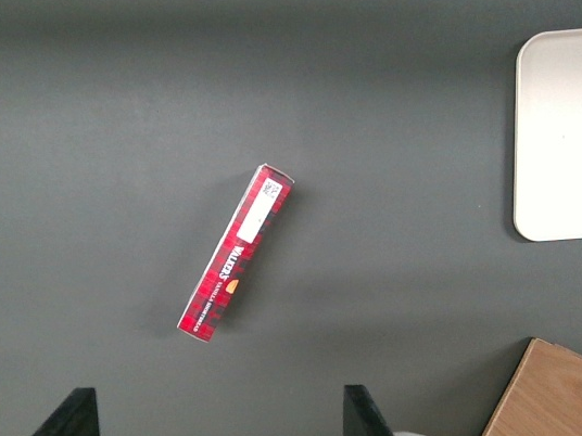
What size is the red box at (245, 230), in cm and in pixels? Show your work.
True size: about 21.7 cm
Endpoints: (190, 335), (278, 170)
Apparent size = sqrt((278 - 190)^2 + (335 - 170)^2) = 187 px
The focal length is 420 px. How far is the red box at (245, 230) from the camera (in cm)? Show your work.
Distance from the camera = focal length * true size / apparent size = 420 * 21.7 / 187 = 48.7 cm
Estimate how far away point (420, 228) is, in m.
0.552
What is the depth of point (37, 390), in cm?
58.7
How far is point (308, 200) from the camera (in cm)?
54.6
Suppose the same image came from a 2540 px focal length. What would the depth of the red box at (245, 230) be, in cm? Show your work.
Distance from the camera = focal length * true size / apparent size = 2540 * 21.7 / 187 = 294.7 cm
